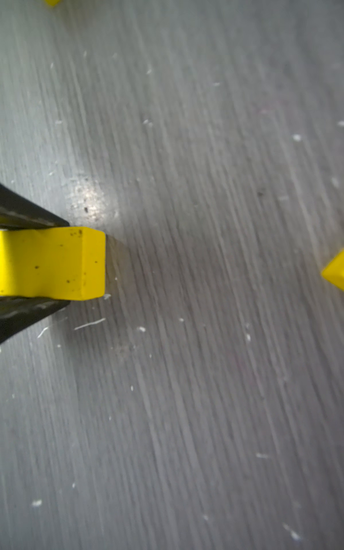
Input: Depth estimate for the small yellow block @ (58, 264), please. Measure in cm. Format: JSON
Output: {"estimate_cm": 8}
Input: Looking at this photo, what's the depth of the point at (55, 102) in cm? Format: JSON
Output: {"estimate_cm": 10}
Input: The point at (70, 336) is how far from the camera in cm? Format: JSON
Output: {"estimate_cm": 9}
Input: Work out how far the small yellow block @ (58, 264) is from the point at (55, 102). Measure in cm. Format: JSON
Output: {"estimate_cm": 9}
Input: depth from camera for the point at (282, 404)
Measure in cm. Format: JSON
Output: {"estimate_cm": 7}
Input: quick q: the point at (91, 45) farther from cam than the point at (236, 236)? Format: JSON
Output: {"estimate": true}
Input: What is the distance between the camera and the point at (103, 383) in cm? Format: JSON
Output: {"estimate_cm": 9}
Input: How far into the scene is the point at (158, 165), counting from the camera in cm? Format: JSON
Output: {"estimate_cm": 9}
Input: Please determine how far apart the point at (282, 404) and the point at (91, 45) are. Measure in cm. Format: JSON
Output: {"estimate_cm": 18}
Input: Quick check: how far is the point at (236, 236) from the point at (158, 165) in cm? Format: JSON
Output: {"estimate_cm": 5}
